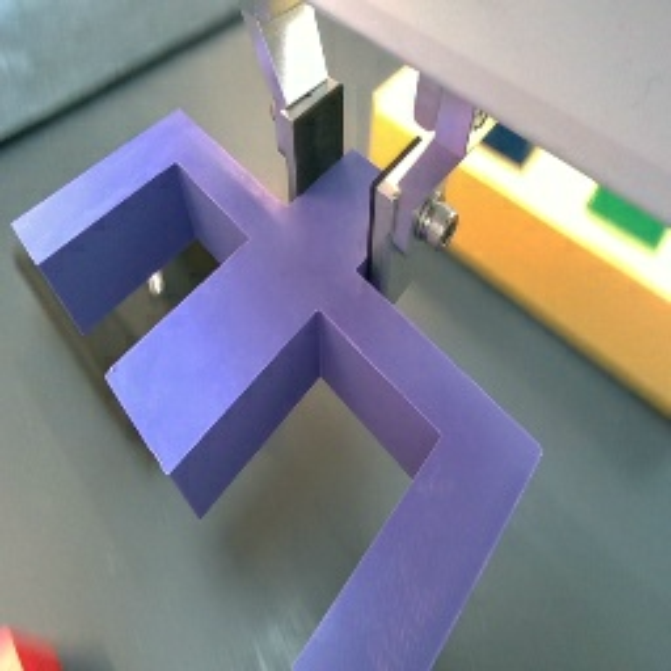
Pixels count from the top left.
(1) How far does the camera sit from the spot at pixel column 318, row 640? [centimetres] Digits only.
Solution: 8.6
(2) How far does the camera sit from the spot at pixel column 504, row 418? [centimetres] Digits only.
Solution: 10.9
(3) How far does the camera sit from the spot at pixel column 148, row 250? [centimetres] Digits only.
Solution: 16.7
